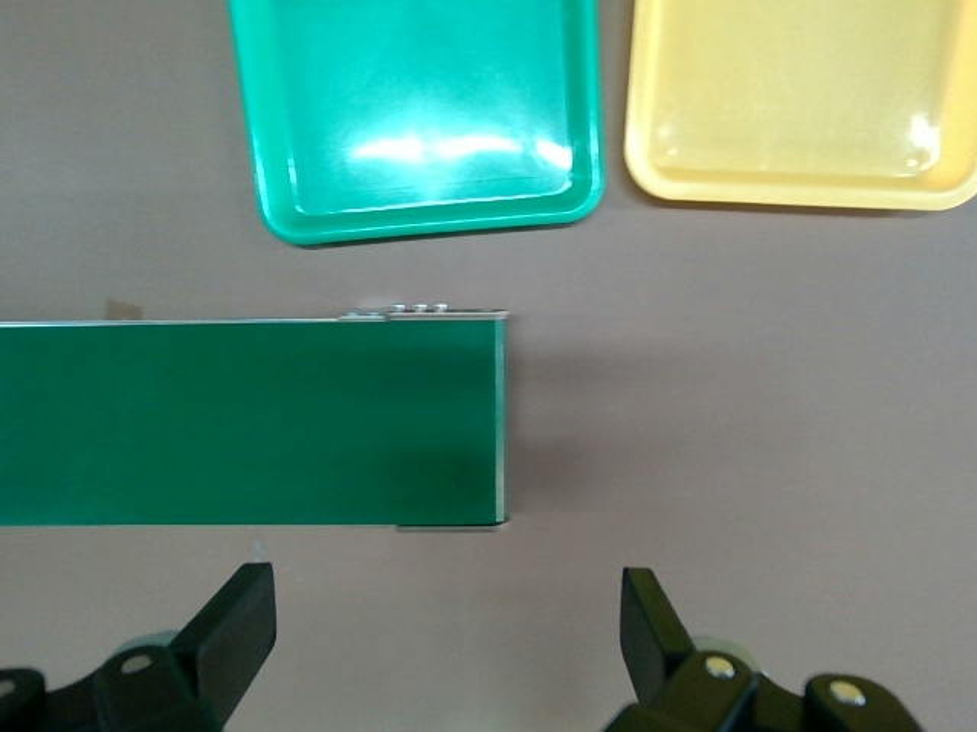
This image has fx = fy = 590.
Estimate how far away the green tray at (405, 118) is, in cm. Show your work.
True span ≈ 25.0 cm
Edge pixels: (247, 123), (598, 110)
Span in pixels = √((598 - 247)² + (123 - 110)²) = 351 px
Depth = focal length × true span / span in pixels = 590 × 25.0 / 351 = 42.0 cm
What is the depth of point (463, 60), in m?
0.429
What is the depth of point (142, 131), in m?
0.442
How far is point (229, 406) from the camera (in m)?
0.410
